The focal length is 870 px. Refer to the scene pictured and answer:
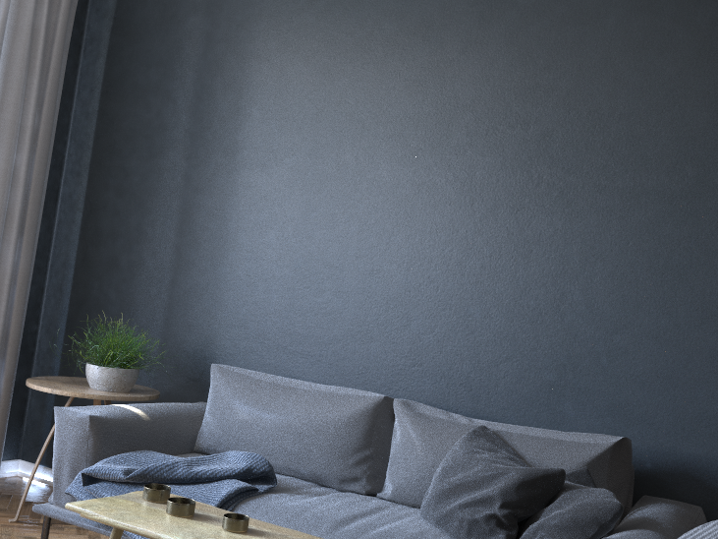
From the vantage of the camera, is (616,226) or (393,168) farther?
(393,168)

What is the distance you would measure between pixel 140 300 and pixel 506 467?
7.60 ft

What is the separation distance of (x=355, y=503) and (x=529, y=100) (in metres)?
1.72

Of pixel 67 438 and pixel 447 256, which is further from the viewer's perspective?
pixel 447 256

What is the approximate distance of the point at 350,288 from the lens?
12.6 feet

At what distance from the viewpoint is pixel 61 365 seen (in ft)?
15.1

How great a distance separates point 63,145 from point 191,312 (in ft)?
4.26

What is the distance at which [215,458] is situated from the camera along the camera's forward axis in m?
3.27

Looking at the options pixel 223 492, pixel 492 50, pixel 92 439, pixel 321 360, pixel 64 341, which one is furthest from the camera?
pixel 64 341

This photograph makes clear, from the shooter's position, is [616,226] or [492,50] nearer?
[616,226]

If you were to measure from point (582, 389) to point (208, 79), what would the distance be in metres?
2.35

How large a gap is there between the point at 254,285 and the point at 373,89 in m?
1.06

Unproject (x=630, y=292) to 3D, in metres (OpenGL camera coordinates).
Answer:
(1.01, -0.09, -3.28)

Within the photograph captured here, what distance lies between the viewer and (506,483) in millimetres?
2708

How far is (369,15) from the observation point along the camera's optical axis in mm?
3931

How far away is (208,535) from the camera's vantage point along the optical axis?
2.05 meters

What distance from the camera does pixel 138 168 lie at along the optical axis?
4494 millimetres

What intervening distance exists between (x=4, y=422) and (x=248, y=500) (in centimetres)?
187

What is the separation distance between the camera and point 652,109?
3307 millimetres

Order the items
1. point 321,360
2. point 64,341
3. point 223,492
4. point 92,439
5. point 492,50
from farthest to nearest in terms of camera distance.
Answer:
point 64,341, point 321,360, point 492,50, point 92,439, point 223,492

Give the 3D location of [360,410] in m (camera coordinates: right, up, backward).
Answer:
(0.01, -0.54, -3.38)

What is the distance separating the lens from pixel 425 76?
3.77 m

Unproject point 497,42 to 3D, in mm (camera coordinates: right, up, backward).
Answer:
(579, 947, -3627)
